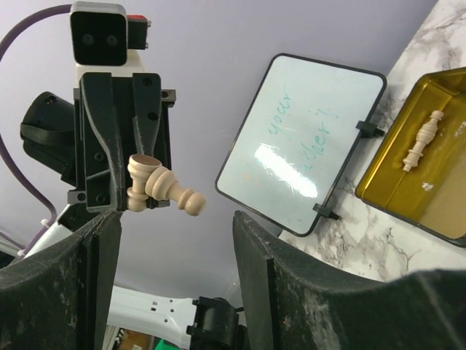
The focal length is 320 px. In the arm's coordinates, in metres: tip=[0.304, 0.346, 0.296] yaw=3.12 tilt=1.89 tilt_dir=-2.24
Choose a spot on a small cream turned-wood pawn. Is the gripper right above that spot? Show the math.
Small cream turned-wood pawn: at (426, 134)
Where the gripper would land: (175, 217)
Error right in the image ≈ 0.168 m
Error up in the image ≈ 0.246 m
Image right, in the arm's axes = (cos(yaw), sin(yaw)) = (cos(3.12), sin(3.12)) = (-1.000, 0.022)
Image up, in the arm's axes = (-sin(yaw), cos(yaw)) = (-0.022, -1.000)
Move = error right × image right + error up × image up = 0.168 × (-1.000, 0.022) + 0.246 × (-0.022, -1.000) = (-0.173, -0.242) m
Goal = tip + move = (0.304, 0.346) + (-0.173, -0.242) = (0.131, 0.104) m
Distance to move = √((-0.173)² + (-0.242)²) = 0.297 m
Lined up (within 0.02 m)? 0.297 ≥ 0.02, so no
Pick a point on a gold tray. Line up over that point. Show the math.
Gold tray: at (436, 196)
Where the gripper would land: (175, 217)
Error right in the image ≈ 0.102 m
Error up in the image ≈ 0.200 m
Image right, in the arm's axes = (cos(yaw), sin(yaw)) = (cos(3.12), sin(3.12)) = (-1.000, 0.022)
Image up, in the arm's axes = (-sin(yaw), cos(yaw)) = (-0.022, -1.000)
Move = error right × image right + error up × image up = 0.102 × (-1.000, 0.022) + 0.200 × (-0.022, -1.000) = (-0.106, -0.198) m
Goal = tip + move = (0.304, 0.346) + (-0.106, -0.198) = (0.198, 0.148) m
Distance to move = √((-0.106)² + (-0.198)²) = 0.225 m
Already lined up (within 0.02 m)? 0.225 ≥ 0.02, so no
